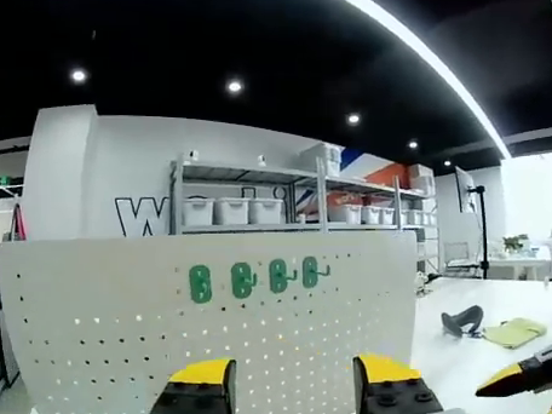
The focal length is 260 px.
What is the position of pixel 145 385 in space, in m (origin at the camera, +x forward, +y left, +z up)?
(0.220, 0.161, -0.204)

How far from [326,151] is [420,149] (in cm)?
256.7

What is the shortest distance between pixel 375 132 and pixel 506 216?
11.083 ft

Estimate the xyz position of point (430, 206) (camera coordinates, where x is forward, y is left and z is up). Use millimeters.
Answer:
(4349, -2994, 92)

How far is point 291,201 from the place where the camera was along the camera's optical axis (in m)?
3.283

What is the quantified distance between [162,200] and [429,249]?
14.332ft

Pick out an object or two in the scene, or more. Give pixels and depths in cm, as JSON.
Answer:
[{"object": "upright pegboard plate", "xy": [114, 331], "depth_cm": 21.8}]

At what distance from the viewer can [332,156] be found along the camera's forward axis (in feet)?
10.177

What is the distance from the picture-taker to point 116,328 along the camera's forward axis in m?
0.221

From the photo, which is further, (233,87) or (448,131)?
(448,131)

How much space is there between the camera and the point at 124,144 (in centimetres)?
236.3

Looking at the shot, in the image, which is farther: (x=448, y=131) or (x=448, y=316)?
(x=448, y=131)

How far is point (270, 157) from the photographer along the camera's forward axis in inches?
128.09

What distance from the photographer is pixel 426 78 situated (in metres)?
2.439

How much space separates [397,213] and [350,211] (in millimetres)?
999

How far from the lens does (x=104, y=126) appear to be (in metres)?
2.269

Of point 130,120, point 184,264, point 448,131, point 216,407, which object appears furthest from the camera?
point 448,131

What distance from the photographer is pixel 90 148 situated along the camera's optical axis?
6.830 feet
